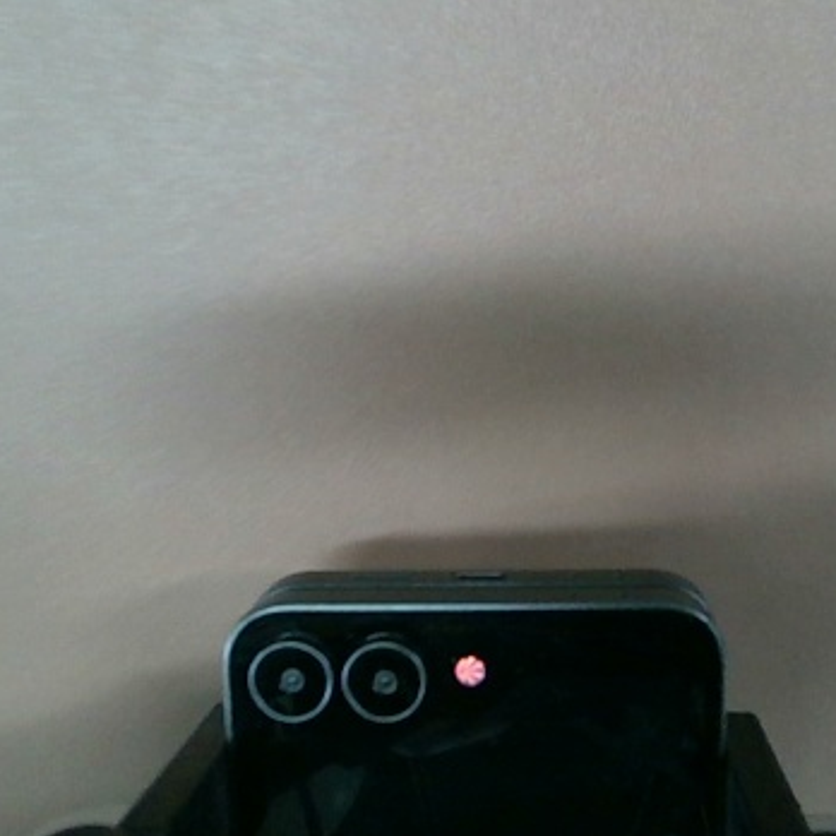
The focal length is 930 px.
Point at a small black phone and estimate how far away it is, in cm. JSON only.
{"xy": [479, 753], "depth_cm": 13.8}
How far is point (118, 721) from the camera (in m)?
0.18
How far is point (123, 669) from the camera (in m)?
0.17
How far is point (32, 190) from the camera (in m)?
0.15
